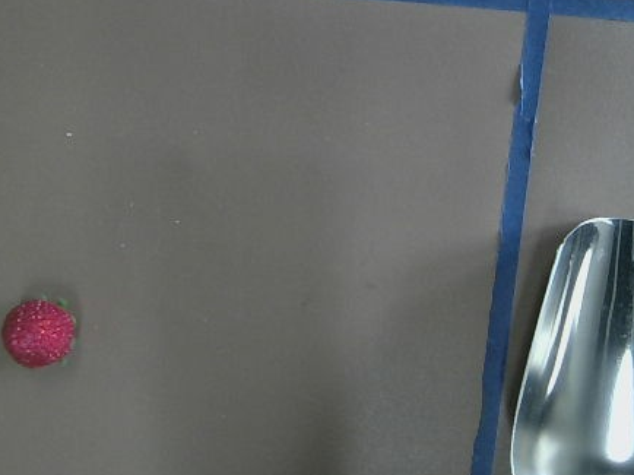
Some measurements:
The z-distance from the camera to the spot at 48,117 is 32.7 cm.
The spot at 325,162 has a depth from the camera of 31.4 cm.
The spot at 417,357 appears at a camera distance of 32.1 cm.
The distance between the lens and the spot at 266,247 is 32.3 cm.
